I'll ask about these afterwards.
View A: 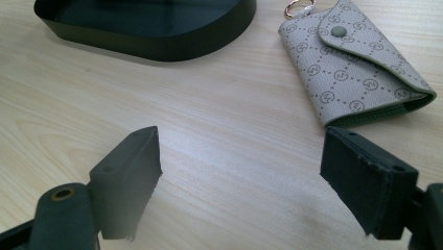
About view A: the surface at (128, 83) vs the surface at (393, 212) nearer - the surface at (393, 212)
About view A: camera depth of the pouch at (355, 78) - 5.7 in
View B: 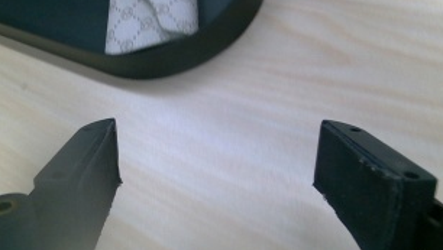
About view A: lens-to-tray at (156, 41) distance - 8.0 in
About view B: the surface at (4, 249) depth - 2.0 in
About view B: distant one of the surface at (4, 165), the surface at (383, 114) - the surface at (4, 165)
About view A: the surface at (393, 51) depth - 5.8 in
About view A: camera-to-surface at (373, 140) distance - 5.7 in
